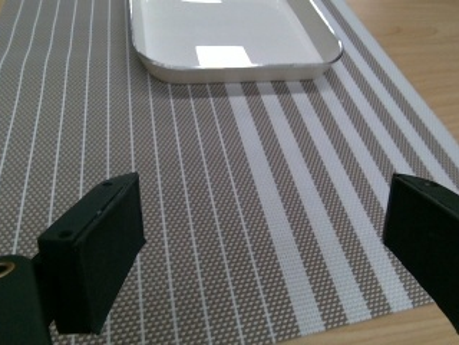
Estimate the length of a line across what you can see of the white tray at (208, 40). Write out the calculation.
True size ≈ 15.0 cm
Opposite edges: (134, 41), (339, 41)
Apparent size = 339 − 134 = 205 px
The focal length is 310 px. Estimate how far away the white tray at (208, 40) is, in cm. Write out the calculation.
Distance = focal length × true size / apparent size = 310 × 15.0 / 205 = 22.7 cm
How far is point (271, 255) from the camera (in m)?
0.148
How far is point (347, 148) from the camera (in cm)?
19.5
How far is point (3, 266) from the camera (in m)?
0.061
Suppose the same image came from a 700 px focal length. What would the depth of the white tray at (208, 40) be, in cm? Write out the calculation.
Distance = focal length × true size / apparent size = 700 × 15.0 / 205 = 51.2 cm
